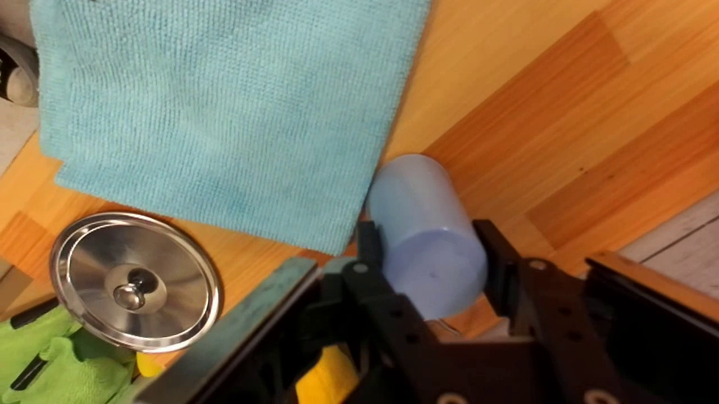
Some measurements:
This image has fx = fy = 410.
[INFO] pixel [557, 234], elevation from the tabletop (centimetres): 0.0
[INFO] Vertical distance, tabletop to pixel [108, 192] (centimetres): 1.9
